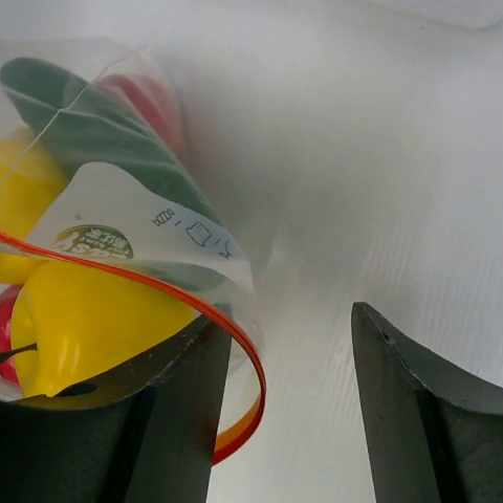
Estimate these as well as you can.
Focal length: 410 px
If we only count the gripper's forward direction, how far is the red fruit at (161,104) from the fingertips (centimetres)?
20.2 centimetres

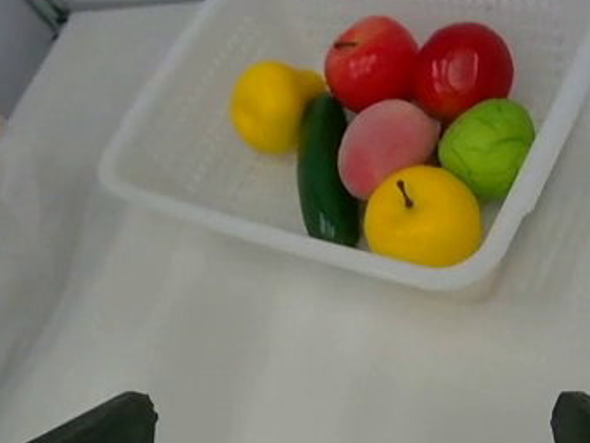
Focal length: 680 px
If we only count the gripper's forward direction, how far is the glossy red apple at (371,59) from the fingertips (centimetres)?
40.4 centimetres

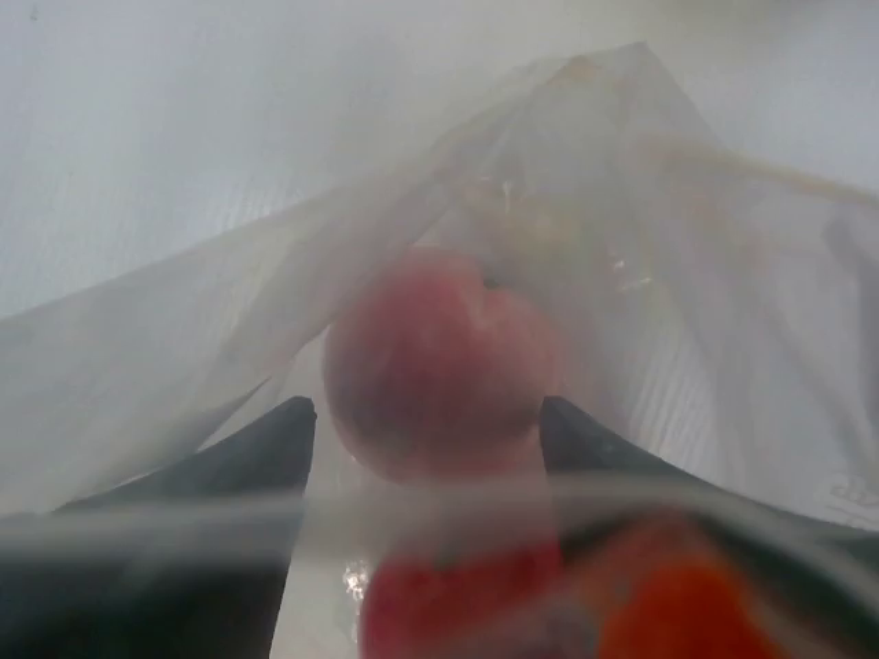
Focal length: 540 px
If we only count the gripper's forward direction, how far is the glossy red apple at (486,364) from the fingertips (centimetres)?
3.2 centimetres

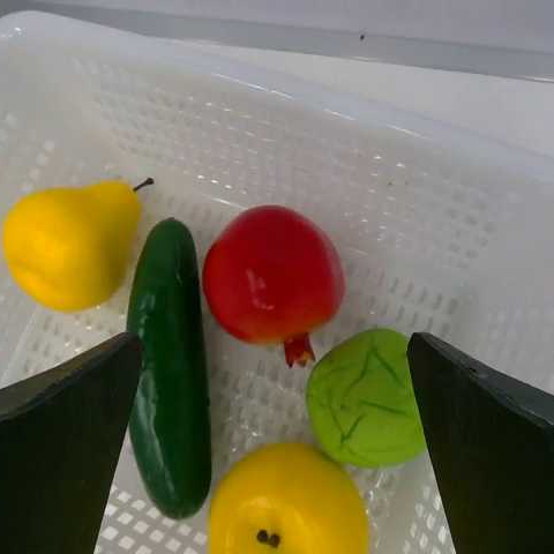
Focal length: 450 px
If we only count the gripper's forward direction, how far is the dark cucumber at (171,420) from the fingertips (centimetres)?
1.4 centimetres

